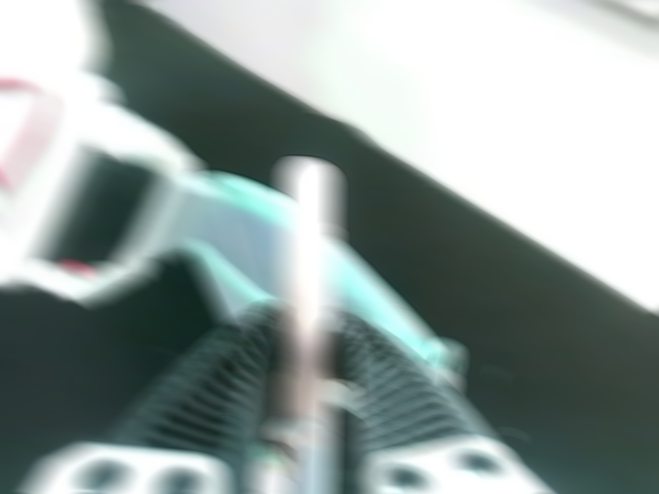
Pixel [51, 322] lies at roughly 39.0 centimeters from the camera.
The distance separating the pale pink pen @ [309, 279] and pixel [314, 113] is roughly 51.8 centimeters.
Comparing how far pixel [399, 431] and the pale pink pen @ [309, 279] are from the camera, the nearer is pixel [399, 431].
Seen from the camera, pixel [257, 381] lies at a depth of 10.5 centimeters.
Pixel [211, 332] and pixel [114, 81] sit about 34.7 centimeters from each other.
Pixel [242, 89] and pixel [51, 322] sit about 36.3 centimeters from each other.
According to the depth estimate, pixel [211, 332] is 40.2 centimeters from the camera.
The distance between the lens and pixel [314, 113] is 61.3 centimeters.
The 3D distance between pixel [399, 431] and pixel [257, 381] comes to 3.5 centimeters.
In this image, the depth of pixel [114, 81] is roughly 55.9 centimeters.
